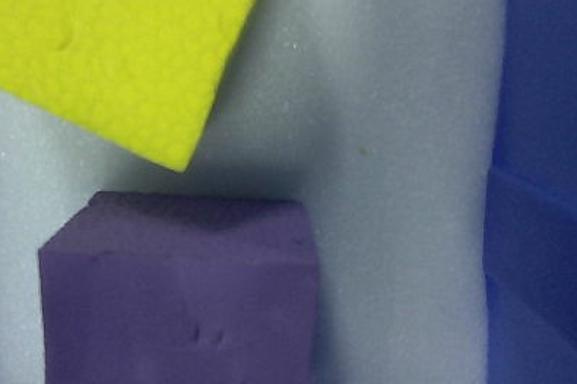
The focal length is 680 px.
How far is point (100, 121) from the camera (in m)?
0.142
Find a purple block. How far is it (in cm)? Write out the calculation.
Pixel: (181, 298)
Endpoints: (45, 343), (309, 357)
Size in pixels = √((309 - 45)² + (357 - 343)²) = 264 px
Actual size ≈ 5.8 cm
Depth = focal length · actual size / size in pixels = 680 · 5.8 / 264 = 14.9 cm
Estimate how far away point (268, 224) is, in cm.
17.5
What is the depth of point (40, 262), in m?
0.146
